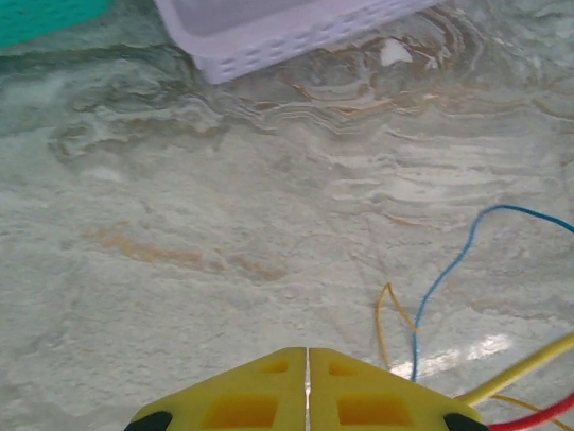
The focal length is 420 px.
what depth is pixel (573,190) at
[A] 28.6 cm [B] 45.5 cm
A
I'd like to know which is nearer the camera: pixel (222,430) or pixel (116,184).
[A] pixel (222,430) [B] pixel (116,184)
A
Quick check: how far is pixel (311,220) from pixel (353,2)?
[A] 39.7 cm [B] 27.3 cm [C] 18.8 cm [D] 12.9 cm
D
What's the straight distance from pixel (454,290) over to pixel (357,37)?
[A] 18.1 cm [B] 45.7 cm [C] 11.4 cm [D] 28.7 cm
A
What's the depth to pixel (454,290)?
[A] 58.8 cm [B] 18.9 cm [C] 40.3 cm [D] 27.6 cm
D
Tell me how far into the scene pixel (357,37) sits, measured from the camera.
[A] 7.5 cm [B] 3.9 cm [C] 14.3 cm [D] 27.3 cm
D
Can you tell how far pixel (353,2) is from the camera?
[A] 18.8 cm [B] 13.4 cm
A
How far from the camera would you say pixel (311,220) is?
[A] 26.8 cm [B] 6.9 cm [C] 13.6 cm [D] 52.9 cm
A
